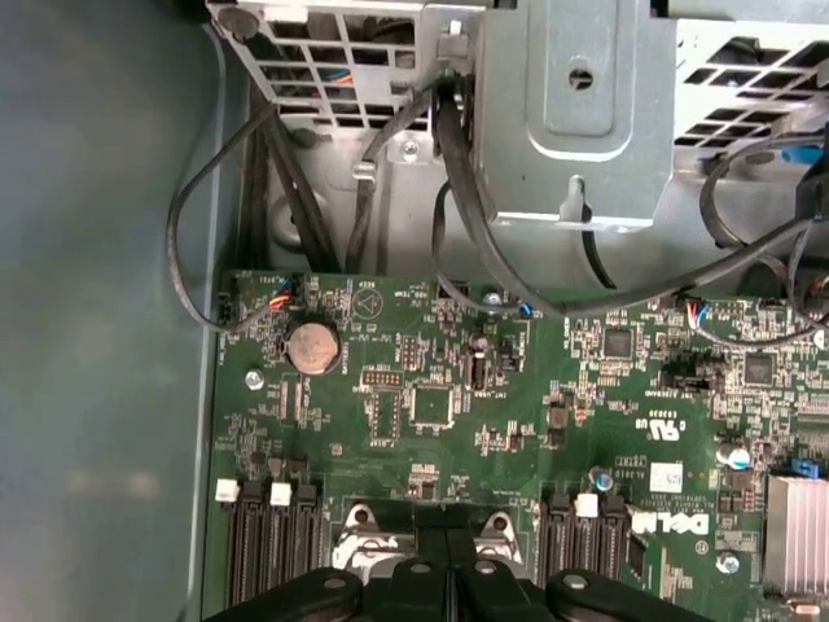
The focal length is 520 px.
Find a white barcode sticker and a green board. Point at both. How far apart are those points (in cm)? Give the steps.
White barcode sticker: at (666, 473), depth ≈ 20.6 cm
Green board: at (574, 398), depth ≈ 20.7 cm
Offset in the image plane ≈ 4.8 cm
Depth offset = 20.7 - 20.6 = 0.1 cm
Distance = √(offset in the image plane² + depth offset²) = √(4.8² + 0.1²) = 4.8 cm
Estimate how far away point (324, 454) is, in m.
0.207
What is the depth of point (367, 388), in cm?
20.8
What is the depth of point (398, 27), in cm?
14.4
